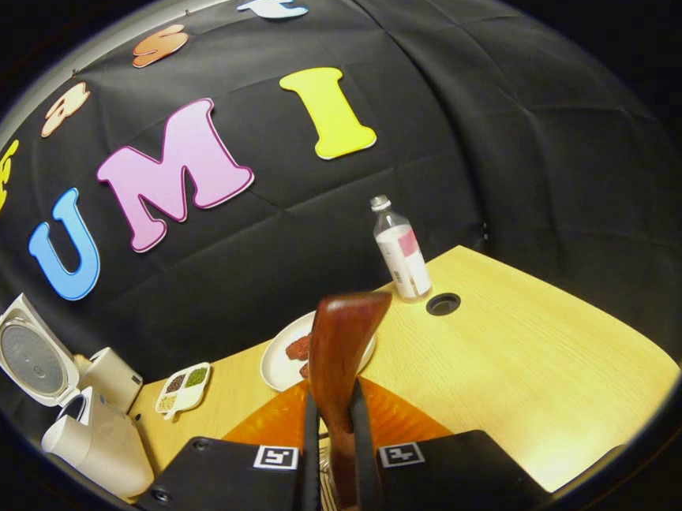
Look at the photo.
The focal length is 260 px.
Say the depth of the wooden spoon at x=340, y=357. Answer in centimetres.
Around 9.5 centimetres.

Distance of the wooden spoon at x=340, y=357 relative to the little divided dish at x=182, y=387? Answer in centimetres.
Around 53.2 centimetres.

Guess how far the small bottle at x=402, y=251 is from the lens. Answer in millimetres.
Around 361 millimetres.

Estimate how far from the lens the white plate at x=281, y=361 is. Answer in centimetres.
Around 39.0 centimetres.

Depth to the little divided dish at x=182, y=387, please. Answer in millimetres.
Around 396 millimetres.

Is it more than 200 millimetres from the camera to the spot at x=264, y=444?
No.

